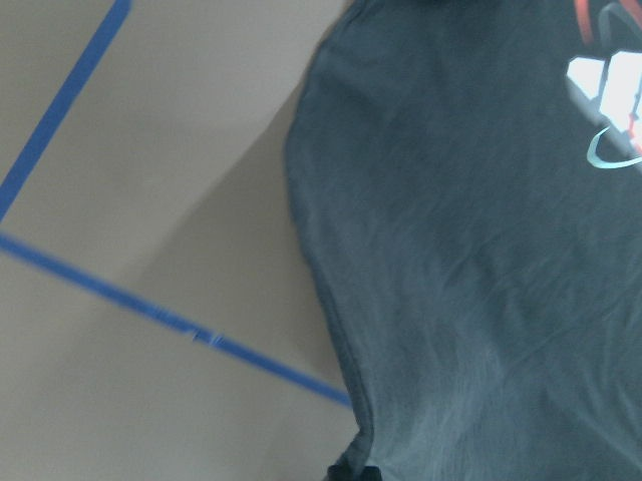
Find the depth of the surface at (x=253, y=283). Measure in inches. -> Roughly 13.5 in from the viewpoint.
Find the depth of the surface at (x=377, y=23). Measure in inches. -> Roughly 13.4 in from the viewpoint.
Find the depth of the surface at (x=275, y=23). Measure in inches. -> Roughly 12.5 in from the viewpoint.
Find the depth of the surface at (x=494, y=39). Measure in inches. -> Roughly 14.3 in from the viewpoint.
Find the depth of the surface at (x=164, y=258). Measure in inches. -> Roughly 12.6 in from the viewpoint.
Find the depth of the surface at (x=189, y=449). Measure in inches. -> Roughly 13.7 in from the viewpoint.
